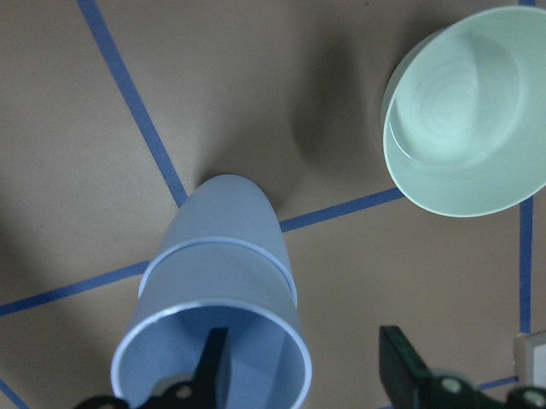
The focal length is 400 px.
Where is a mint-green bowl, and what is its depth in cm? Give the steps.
Location: (465, 97)
Endpoints: (464, 20), (464, 216)
Span in the image = 216 - 20 = 196 px
Real span ≈ 11.4 cm
Depth = focal length · real span / span in the image = 400 · 11.4 / 196 = 23.3 cm
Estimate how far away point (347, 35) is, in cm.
23.6
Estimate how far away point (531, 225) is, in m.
0.306
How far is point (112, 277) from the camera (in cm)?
31.1
